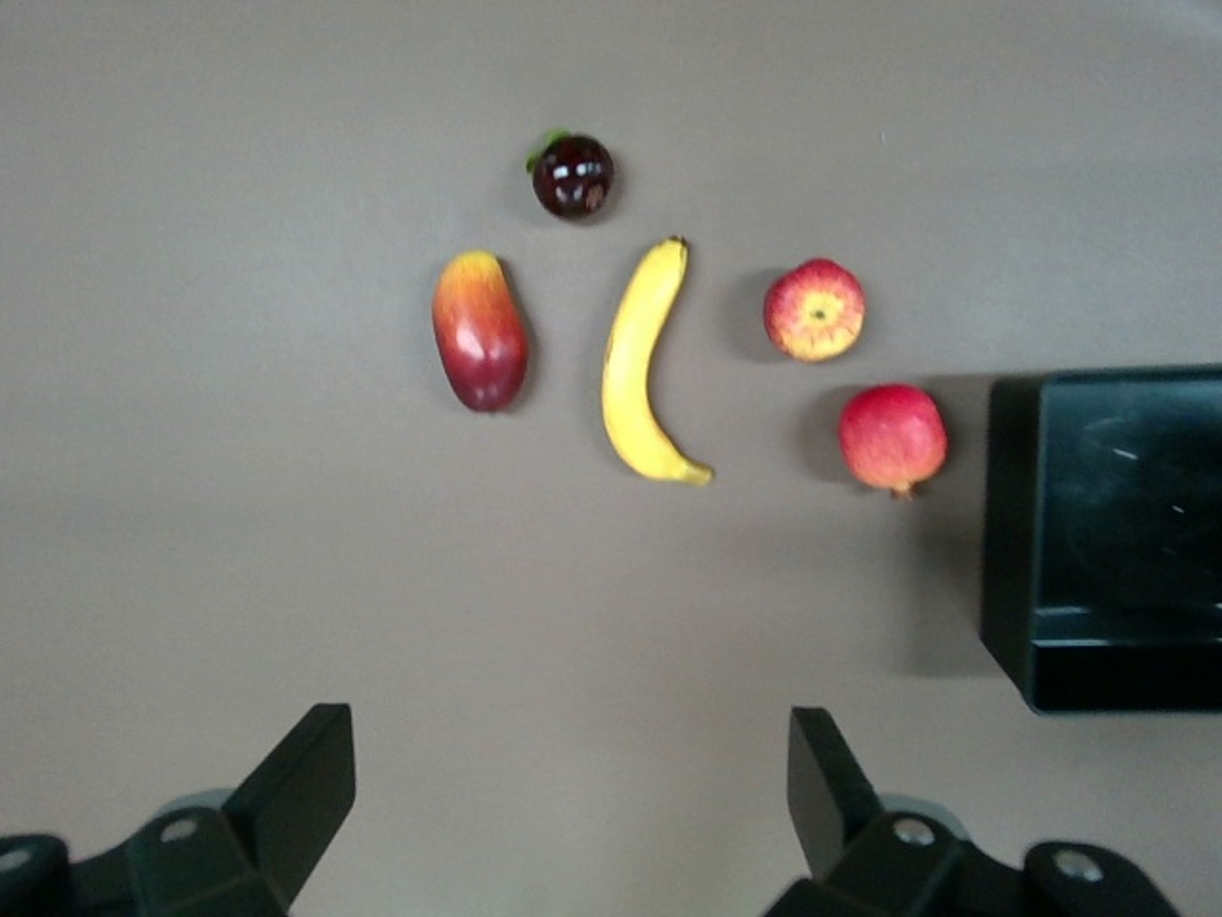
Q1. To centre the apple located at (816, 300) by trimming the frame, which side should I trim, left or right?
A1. left

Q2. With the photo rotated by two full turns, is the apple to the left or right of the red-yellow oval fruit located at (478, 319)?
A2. right

